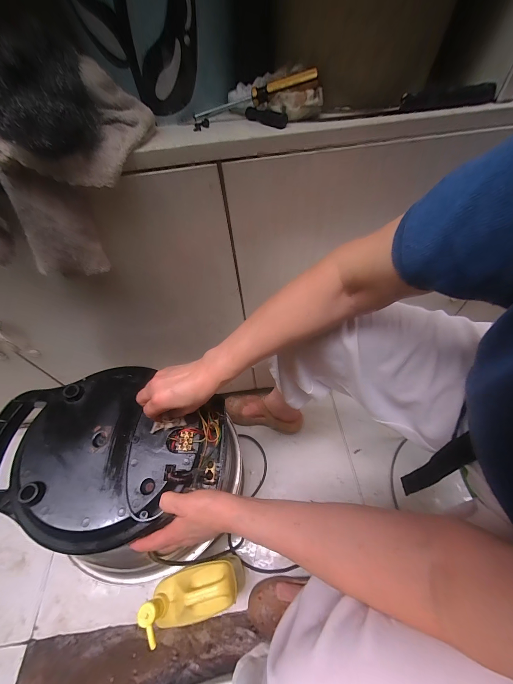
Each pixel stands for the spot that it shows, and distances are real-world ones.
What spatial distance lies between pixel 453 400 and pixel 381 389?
9.4cm

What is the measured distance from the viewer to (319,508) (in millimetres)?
313

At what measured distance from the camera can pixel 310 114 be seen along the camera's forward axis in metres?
0.323

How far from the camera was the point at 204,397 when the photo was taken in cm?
36.9

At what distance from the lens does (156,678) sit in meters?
0.545

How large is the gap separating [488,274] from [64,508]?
54.0 cm

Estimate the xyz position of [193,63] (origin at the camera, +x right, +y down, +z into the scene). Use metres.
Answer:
(-0.076, -0.334, 0.319)

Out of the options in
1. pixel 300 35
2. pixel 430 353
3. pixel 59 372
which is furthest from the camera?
pixel 59 372

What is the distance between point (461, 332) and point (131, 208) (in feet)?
1.596

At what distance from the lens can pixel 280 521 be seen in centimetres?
30.6

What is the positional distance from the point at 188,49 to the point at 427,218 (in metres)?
0.333

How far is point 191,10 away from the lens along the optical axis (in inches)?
10.82

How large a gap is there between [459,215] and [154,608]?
0.644 m

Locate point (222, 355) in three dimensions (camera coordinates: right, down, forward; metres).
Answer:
(-0.047, 0.019, 0.366)

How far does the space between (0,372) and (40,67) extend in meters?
0.612

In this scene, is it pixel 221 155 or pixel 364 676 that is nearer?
pixel 364 676

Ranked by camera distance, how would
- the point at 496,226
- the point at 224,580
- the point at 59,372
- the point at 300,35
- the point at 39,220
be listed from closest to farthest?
the point at 496,226, the point at 300,35, the point at 39,220, the point at 224,580, the point at 59,372

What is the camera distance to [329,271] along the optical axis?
308 mm

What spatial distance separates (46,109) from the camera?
24.7cm

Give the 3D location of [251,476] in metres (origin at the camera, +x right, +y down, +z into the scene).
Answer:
(-0.013, 0.378, 0.747)

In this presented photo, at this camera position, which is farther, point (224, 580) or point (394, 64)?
point (224, 580)

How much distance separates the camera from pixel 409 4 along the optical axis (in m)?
0.268

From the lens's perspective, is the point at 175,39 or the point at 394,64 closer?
the point at 175,39
